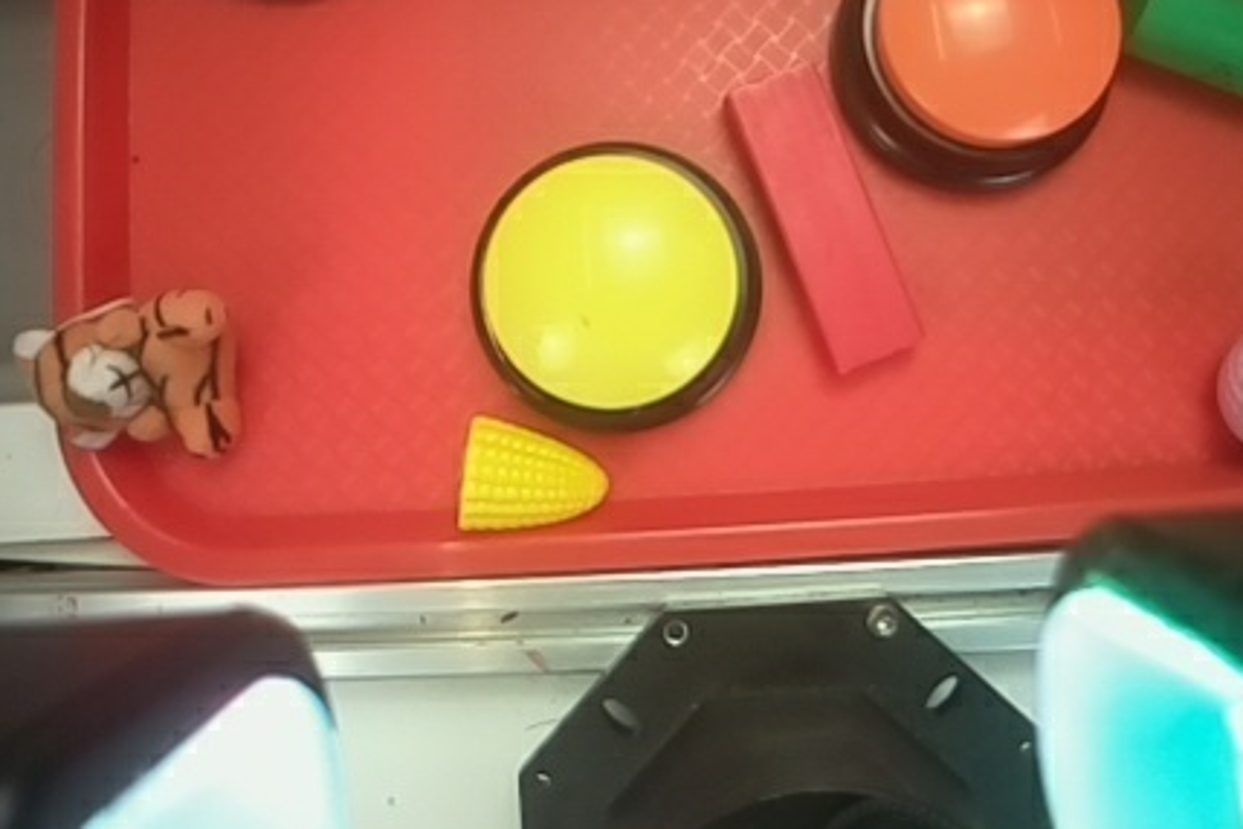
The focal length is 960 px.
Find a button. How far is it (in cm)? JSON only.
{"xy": [992, 30], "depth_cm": 26.2}
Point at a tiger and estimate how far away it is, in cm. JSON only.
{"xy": [140, 372], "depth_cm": 26.1}
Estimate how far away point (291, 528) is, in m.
0.28
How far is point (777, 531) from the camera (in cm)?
27.8
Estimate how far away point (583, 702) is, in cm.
27.1
